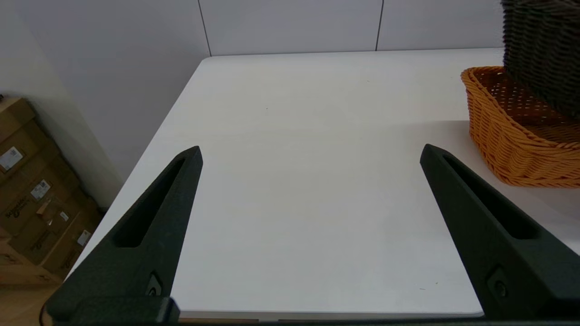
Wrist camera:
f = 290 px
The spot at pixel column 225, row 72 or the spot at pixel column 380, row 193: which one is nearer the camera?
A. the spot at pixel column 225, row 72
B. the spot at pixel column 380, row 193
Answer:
B
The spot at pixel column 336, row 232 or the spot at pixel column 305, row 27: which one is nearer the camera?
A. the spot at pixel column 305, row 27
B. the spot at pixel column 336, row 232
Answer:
B
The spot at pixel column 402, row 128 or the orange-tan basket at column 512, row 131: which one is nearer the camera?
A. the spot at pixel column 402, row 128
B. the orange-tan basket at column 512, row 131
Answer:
B
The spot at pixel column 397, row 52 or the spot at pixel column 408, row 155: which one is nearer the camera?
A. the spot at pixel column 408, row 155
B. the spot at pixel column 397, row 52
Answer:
A
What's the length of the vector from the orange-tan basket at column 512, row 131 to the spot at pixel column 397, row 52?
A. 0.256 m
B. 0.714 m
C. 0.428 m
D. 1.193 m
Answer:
C
